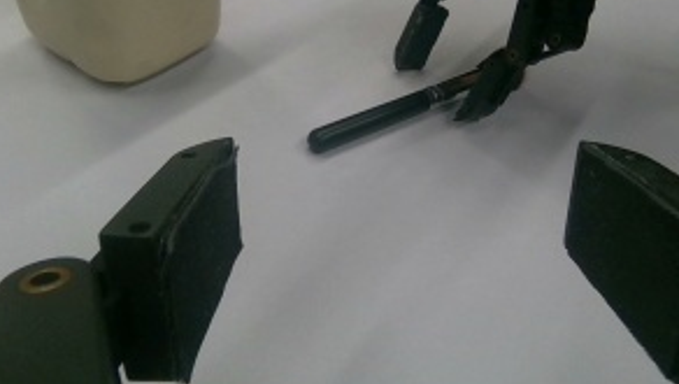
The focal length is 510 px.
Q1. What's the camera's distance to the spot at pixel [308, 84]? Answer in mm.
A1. ~284 mm.

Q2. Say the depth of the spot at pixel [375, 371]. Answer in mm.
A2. ~183 mm.

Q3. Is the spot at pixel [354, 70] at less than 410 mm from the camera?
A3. Yes.

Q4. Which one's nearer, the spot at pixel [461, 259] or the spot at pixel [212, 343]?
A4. The spot at pixel [212, 343].

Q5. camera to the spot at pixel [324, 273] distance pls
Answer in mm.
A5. ~206 mm.

